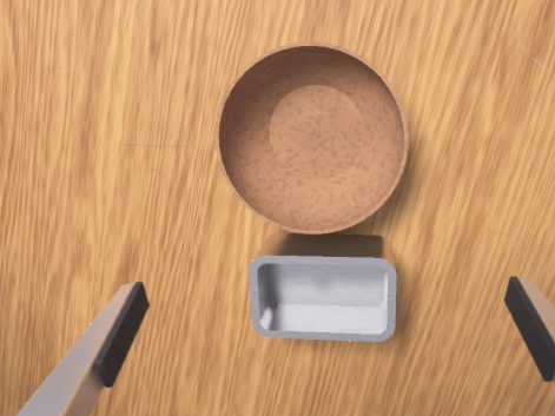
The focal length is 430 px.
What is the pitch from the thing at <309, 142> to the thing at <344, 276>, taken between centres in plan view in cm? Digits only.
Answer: 9.2
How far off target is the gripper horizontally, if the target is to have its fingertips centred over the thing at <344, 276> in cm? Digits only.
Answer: 6.6
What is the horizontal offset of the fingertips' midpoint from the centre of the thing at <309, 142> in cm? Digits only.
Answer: 3.1
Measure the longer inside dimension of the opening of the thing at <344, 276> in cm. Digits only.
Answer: 7.5
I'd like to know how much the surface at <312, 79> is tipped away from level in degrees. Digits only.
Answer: 38
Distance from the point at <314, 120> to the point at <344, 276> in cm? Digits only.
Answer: 10.1
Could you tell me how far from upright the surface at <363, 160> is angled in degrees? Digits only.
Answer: 51
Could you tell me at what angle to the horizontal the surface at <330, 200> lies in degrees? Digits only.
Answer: 49
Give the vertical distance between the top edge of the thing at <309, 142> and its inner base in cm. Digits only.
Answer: 3.4
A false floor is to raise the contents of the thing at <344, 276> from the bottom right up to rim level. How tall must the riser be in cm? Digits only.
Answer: 3.0
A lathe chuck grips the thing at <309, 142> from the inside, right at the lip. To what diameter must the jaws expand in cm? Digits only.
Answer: 9.8
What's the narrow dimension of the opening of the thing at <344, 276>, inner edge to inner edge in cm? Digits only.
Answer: 4.3
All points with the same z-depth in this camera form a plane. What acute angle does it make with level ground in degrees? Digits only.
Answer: 21
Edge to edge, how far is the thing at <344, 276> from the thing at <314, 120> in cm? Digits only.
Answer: 1.4
